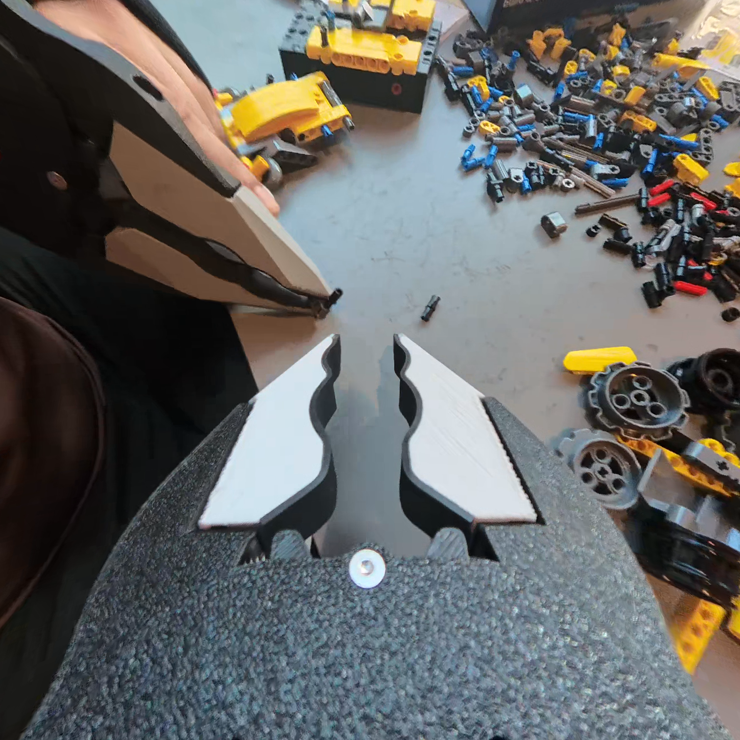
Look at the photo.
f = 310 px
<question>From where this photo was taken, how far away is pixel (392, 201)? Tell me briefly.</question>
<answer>The image puts pixel (392, 201) at a depth of 20.5 cm.</answer>
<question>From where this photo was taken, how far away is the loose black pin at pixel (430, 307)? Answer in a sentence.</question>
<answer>The image puts the loose black pin at pixel (430, 307) at a depth of 17.6 cm.</answer>
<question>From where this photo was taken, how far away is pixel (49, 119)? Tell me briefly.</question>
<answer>The image puts pixel (49, 119) at a depth of 10.4 cm.</answer>
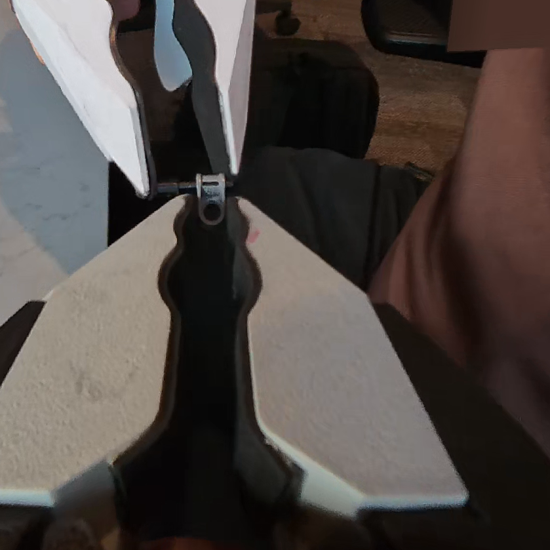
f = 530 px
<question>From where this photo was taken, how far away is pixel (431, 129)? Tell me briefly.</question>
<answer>The image puts pixel (431, 129) at a depth of 144.1 cm.</answer>
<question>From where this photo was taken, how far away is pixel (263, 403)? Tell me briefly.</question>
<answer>The image puts pixel (263, 403) at a depth of 7.7 cm.</answer>
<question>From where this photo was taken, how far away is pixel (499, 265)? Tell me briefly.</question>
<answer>The image puts pixel (499, 265) at a depth of 23.8 cm.</answer>
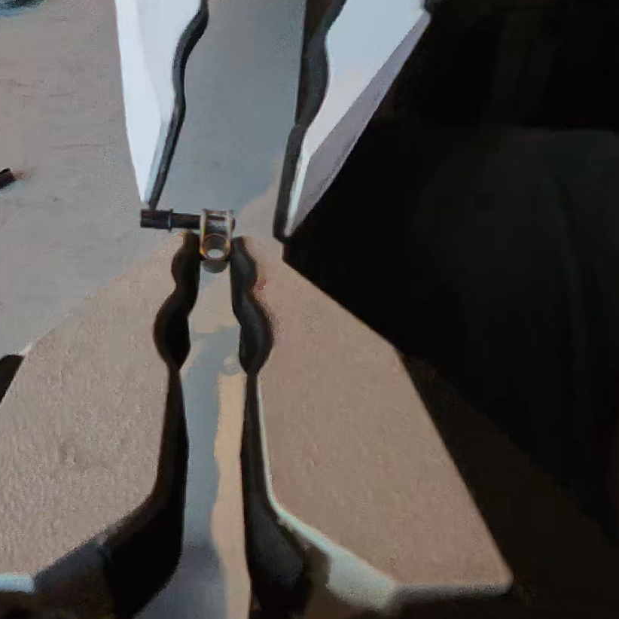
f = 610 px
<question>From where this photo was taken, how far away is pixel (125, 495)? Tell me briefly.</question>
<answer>The image puts pixel (125, 495) at a depth of 7.1 cm.</answer>
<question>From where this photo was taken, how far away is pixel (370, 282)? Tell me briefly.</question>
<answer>The image puts pixel (370, 282) at a depth of 32.6 cm.</answer>
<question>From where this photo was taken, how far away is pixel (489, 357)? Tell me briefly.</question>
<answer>The image puts pixel (489, 357) at a depth of 30.7 cm.</answer>
